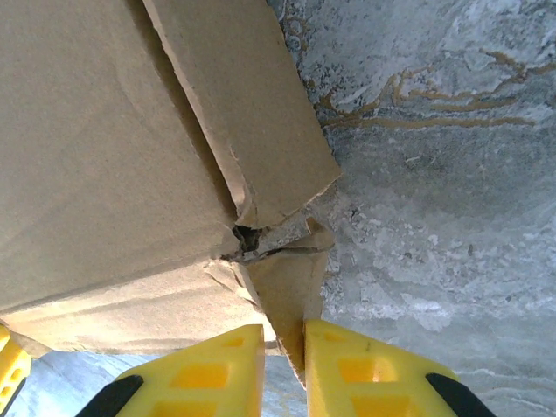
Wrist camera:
the spot at pixel (408, 295)-the spot at pixel (251, 20) closer to camera ... The spot at pixel (251, 20).
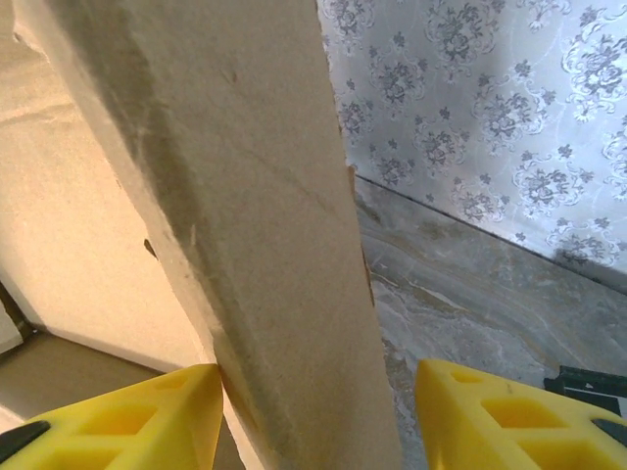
the spot at pixel (49, 280)-the spot at pixel (585, 63) closer to camera ... The spot at pixel (49, 280).
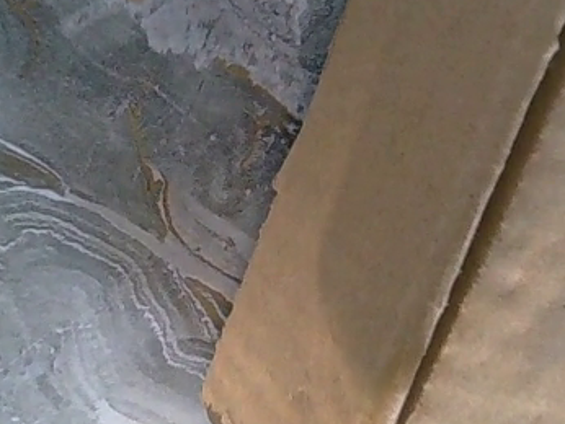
the spot at pixel (265, 144)-the spot at pixel (500, 167) closer to camera ... The spot at pixel (500, 167).
